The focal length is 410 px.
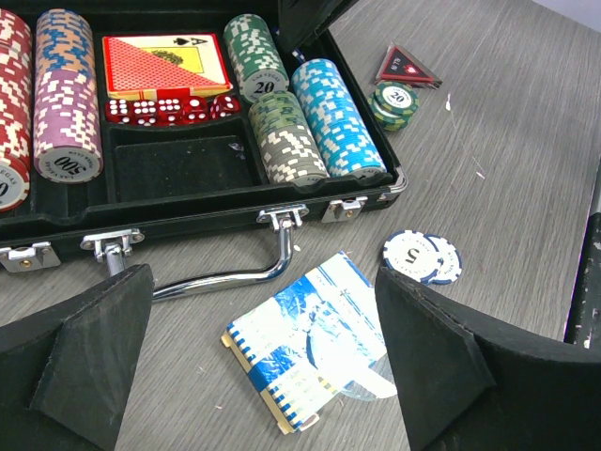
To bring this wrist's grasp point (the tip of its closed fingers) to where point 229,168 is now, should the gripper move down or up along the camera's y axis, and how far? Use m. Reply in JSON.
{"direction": "up", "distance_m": 0.061}

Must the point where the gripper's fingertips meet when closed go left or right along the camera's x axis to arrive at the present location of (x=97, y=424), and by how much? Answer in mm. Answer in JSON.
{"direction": "left", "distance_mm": 37}

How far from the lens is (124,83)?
28.9 cm

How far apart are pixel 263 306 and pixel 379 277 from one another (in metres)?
0.102

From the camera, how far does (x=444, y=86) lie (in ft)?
1.379

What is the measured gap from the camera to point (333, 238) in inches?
11.65

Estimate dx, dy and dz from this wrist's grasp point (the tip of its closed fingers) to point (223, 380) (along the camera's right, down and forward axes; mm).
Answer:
(-30, 70, 80)

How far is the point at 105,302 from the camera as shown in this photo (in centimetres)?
10.4

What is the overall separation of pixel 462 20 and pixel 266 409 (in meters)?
0.489

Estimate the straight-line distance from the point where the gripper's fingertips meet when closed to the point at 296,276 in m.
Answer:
0.126

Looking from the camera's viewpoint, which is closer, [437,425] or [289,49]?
[437,425]

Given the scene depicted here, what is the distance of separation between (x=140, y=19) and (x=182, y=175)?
142 mm

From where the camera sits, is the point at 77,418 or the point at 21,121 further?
the point at 21,121

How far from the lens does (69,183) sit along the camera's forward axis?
25.8 centimetres

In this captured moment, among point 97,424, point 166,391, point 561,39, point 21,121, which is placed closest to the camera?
point 97,424

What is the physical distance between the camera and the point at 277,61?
1.024ft

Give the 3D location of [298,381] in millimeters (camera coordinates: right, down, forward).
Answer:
(-2, 83, 217)

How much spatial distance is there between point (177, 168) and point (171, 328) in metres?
0.114

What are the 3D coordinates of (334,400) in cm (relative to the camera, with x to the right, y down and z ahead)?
(2.0, 10.2, 23.8)

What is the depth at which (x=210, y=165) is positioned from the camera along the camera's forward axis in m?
0.295

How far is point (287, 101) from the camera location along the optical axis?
0.292 meters

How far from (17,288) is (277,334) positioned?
0.156 m

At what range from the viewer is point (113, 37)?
1.029ft

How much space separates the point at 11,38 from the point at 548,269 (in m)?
0.431

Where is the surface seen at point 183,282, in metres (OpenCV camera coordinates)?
(-0.072, 0.035, 0.245)

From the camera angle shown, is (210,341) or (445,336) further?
(210,341)

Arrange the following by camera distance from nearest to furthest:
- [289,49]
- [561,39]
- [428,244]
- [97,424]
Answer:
[97,424] → [428,244] → [289,49] → [561,39]
